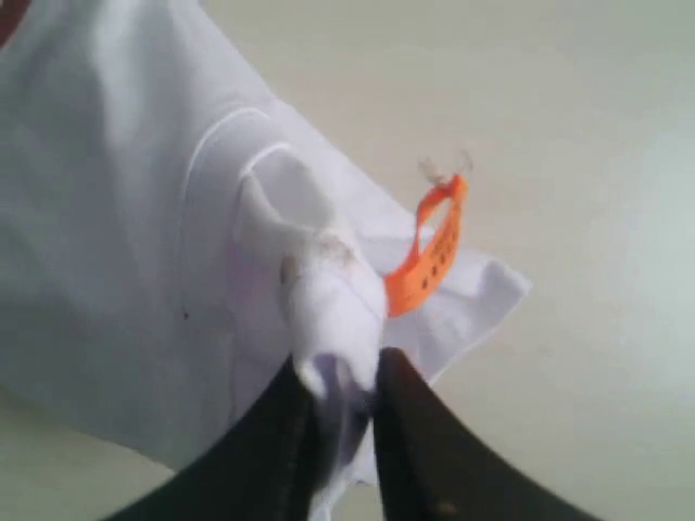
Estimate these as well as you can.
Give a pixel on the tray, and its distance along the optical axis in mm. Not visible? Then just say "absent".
absent

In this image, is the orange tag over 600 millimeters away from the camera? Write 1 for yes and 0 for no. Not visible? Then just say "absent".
0.

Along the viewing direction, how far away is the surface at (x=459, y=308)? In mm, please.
335 millimeters.

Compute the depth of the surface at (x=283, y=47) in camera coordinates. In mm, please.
316 millimeters.

